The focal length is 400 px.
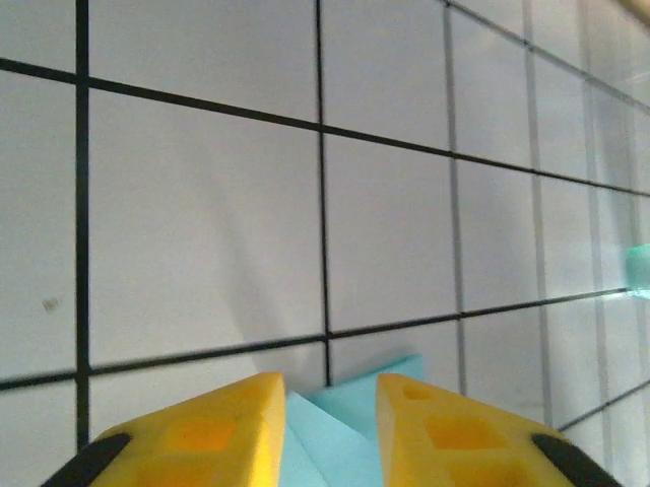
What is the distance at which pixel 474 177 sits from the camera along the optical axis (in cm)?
26.3

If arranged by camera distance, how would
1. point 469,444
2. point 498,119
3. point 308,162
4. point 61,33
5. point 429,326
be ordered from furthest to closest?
point 498,119 → point 429,326 → point 308,162 → point 61,33 → point 469,444

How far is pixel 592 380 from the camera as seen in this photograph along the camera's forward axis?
1.133 ft

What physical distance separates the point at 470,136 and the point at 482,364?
14.9 centimetres

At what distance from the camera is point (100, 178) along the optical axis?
139 millimetres

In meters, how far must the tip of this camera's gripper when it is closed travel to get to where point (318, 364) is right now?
0.095

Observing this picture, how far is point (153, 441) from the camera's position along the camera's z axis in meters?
0.062

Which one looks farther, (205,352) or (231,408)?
(205,352)

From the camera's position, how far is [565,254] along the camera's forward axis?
1.079 ft

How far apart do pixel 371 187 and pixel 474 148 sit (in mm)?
98

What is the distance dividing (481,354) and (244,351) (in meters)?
0.165

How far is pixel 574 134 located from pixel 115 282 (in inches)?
14.88

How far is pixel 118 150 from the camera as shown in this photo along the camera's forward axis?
143mm

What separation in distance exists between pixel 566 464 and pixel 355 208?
15.7cm

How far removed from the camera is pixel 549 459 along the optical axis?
57 mm

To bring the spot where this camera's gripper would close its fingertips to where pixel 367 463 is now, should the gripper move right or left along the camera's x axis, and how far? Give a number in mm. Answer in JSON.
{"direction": "right", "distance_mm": 20}

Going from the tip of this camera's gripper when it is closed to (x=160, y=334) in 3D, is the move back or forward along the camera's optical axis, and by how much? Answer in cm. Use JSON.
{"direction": "forward", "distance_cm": 5.4}

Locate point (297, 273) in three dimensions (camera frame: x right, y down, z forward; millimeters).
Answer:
(-12, 12, 182)

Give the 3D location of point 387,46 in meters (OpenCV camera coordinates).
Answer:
(0.036, -0.111, 0.223)

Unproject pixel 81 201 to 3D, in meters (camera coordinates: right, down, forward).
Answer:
(-0.082, -0.015, 0.136)

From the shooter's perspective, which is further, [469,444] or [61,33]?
[61,33]

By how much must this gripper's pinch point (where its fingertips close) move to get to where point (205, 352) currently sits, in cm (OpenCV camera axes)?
(-4.7, 0.8, 6.3)

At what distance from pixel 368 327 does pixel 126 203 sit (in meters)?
0.125

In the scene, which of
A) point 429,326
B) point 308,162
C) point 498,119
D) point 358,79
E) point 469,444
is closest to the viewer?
point 469,444

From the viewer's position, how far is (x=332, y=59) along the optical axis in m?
0.201

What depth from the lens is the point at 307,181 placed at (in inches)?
7.41

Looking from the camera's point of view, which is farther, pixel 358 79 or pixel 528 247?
pixel 528 247
